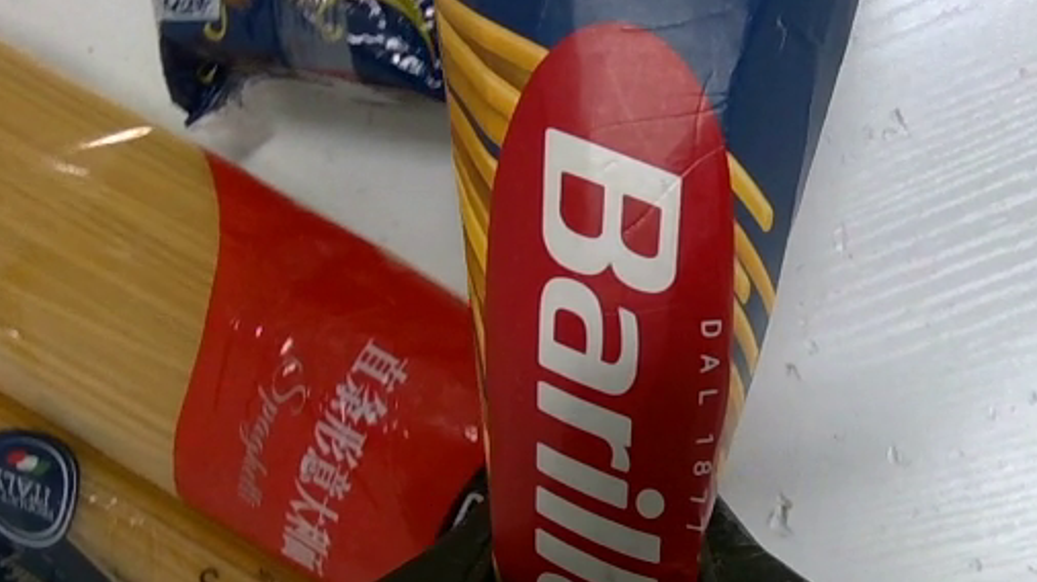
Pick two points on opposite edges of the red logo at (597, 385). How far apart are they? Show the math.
Actual size ≈ 2.7 cm
Edge pixels: (486, 383), (726, 389)
Size in pixels = √((726 − 486)² + (389 − 383)²) = 240 px
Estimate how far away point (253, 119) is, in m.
0.20
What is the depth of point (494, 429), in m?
0.10
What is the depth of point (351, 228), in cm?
19.6
